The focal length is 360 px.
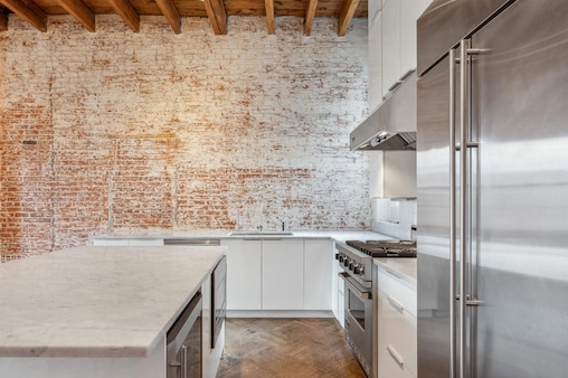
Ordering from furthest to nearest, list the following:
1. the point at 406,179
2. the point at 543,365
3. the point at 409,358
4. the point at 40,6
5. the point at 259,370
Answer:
the point at 40,6, the point at 406,179, the point at 259,370, the point at 409,358, the point at 543,365

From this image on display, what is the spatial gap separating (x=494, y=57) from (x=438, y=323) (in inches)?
34.4

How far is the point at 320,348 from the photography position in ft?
10.4

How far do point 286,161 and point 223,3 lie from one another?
1998 millimetres

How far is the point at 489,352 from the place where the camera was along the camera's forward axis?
102 centimetres

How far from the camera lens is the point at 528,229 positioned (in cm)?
88

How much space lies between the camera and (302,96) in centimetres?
471

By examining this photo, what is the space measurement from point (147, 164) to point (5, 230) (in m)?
2.03

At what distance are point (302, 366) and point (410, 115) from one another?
2.05 metres

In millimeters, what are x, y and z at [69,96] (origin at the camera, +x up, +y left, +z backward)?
(1178, 2750, -4587)

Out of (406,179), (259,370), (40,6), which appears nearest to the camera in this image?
(259,370)

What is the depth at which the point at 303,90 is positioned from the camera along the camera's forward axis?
472cm

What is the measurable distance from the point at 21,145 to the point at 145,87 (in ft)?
5.77

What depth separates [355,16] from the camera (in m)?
4.79

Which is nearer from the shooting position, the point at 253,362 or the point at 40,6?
the point at 253,362

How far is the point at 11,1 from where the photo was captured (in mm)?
3953

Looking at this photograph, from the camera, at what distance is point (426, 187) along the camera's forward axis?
142 cm

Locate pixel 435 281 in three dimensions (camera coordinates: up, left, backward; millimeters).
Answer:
(-335, -544, -1332)

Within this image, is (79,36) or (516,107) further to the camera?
(79,36)

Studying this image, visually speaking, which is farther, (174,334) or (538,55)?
(174,334)

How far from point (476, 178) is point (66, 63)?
5101 mm

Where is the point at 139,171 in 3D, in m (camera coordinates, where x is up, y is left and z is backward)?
(0.22, 1.87, -4.60)

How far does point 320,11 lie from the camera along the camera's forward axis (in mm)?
4675
